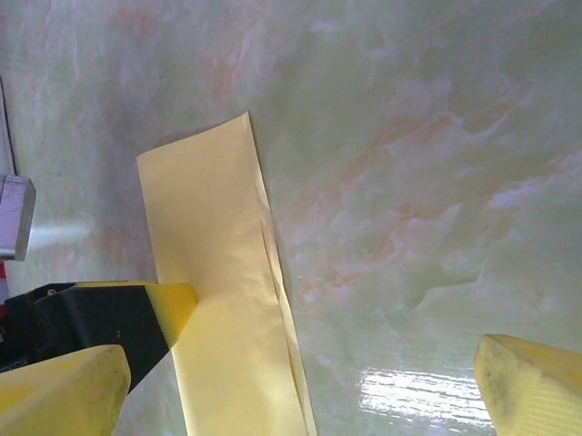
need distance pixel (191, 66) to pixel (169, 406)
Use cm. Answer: 25.2 cm
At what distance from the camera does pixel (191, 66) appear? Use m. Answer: 0.221 m
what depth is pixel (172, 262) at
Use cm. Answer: 25.4 cm
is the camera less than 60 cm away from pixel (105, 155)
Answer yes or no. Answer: yes
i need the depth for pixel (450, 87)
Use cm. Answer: 12.8 cm
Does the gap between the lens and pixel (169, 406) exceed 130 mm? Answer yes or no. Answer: yes
